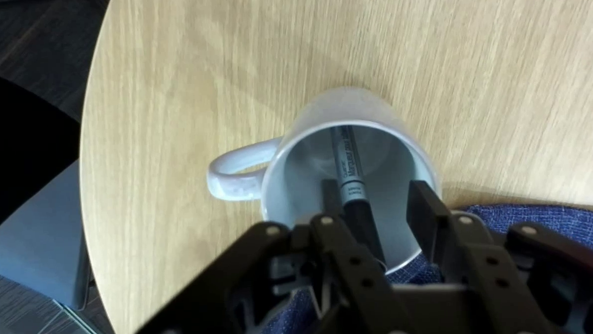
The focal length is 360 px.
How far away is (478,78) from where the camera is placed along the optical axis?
27.0 centimetres

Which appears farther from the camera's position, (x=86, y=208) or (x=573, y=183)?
(x=86, y=208)

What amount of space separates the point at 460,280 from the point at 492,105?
0.217m

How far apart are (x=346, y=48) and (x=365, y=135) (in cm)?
6.7

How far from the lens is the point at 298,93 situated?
0.289m

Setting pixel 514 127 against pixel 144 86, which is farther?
pixel 144 86

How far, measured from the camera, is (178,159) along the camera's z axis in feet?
1.052

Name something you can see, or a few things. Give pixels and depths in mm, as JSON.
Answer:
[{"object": "cup", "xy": [303, 182], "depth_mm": 255}, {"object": "marker", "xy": [350, 168], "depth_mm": 222}, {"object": "tan round table", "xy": [183, 83], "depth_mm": 297}]

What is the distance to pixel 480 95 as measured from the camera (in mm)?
274

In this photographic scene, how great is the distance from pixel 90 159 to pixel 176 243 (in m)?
0.107

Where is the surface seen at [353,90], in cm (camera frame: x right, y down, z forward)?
(4.1, -5.5, 26.1)

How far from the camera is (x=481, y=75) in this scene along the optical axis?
26.9cm

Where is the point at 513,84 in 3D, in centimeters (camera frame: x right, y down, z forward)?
(16.2, -6.1, 26.8)

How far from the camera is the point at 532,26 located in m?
0.254

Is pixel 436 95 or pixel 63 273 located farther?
pixel 63 273

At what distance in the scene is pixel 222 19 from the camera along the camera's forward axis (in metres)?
0.277

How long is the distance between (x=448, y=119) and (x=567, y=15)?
103 millimetres

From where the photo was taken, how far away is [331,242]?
111mm
